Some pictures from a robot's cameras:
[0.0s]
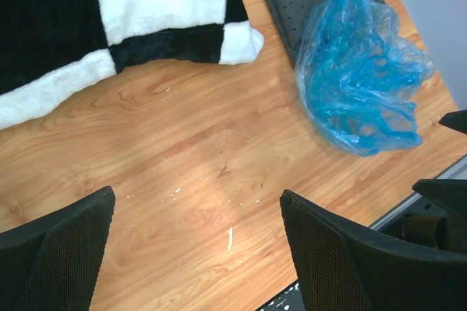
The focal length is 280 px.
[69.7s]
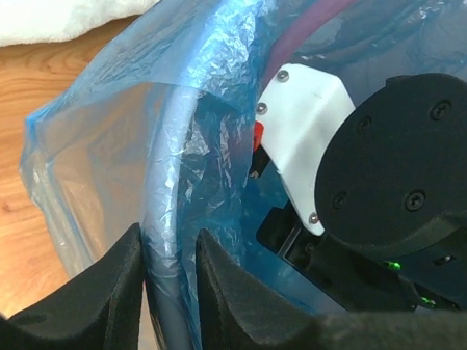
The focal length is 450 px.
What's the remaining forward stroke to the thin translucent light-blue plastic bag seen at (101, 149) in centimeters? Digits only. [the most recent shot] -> 2.8
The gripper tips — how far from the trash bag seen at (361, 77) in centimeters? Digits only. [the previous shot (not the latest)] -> 42.7
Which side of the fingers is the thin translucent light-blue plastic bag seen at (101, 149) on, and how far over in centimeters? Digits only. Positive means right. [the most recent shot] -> -2.4
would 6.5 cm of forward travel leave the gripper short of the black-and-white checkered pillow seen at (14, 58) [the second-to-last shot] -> yes
